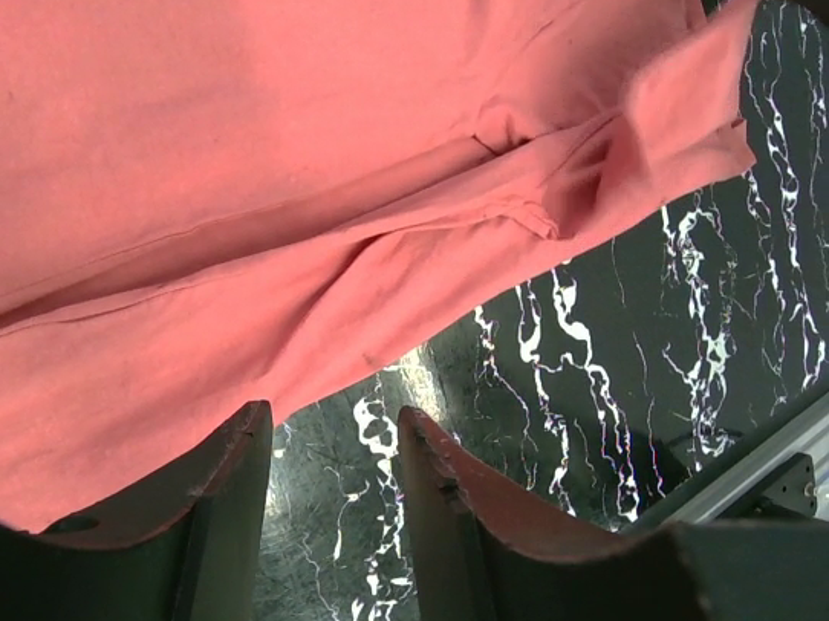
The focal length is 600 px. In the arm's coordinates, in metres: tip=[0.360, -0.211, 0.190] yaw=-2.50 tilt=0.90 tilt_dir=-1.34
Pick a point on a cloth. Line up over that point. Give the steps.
Cloth: at (158, 198)
Spot straight below the gripper: (185, 356)
Error right in the image ≈ -0.015 m
Error up in the image ≈ 0.077 m
Image right, in the arm's axes = (cos(yaw), sin(yaw)) = (cos(-2.50), sin(-2.50)) = (-0.801, -0.598)
Image up, in the arm's axes = (-sin(yaw), cos(yaw)) = (0.598, -0.801)
Move = error right × image right + error up × image up = -0.015 × (-0.801, -0.598) + 0.077 × (0.598, -0.801) = (0.058, -0.053) m
Target = tip + move = (0.360, -0.211) + (0.058, -0.053) = (0.418, -0.264) m
Length of the move = √(0.058² + (-0.053)²) = 0.079 m
Lined up before the move (within 0.02 m)? 0.079 ≥ 0.02, so no
